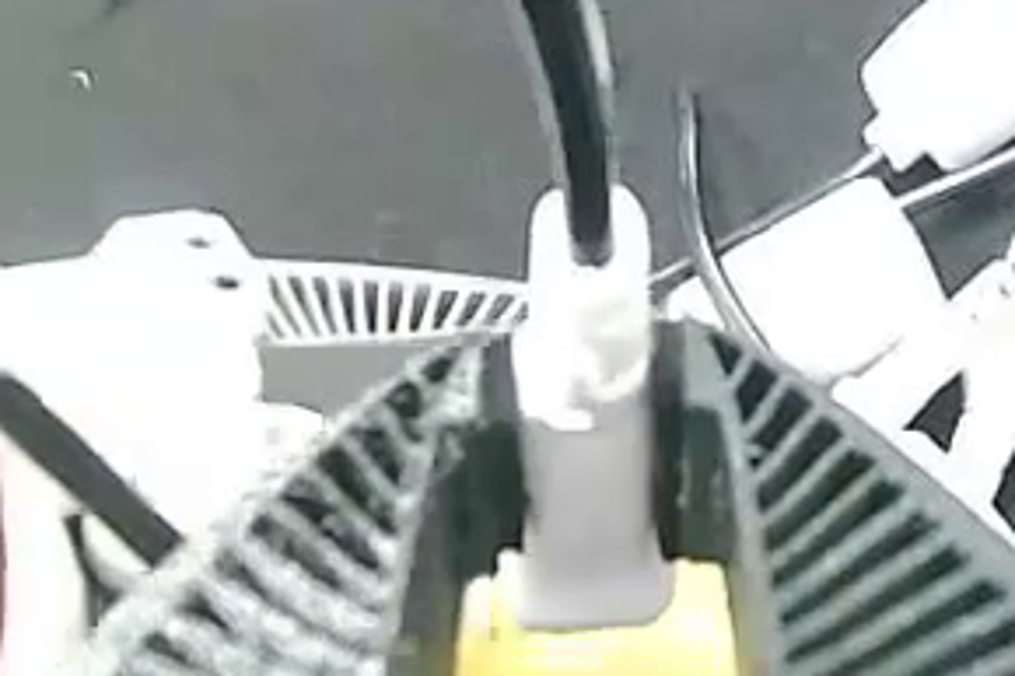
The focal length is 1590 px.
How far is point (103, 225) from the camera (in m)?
0.453
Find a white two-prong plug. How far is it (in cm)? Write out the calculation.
Pixel: (582, 429)
Edge pixels: (520, 410), (653, 406)
Span in the image = √((653 - 520)² + (410 - 406)²) = 133 px
True span ≈ 1.0 cm
Distance = focal length × true span / span in the image = 1590 × 1.0 / 133 = 12.0 cm
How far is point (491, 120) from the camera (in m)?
0.414
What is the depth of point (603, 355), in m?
0.120
